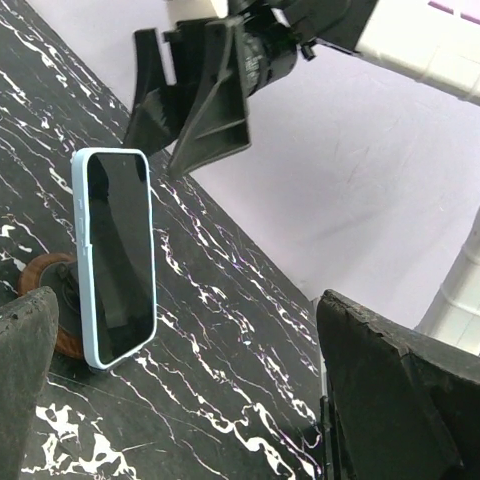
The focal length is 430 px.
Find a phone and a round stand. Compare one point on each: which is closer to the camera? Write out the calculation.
Phone: at (111, 177), depth ≈ 29.2 cm
Round stand: at (52, 269), depth ≈ 33.9 cm
Depths: 29.2 < 33.9
Answer: phone
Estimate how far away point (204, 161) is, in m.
0.351
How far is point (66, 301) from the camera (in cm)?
33.1
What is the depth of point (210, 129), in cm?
34.6
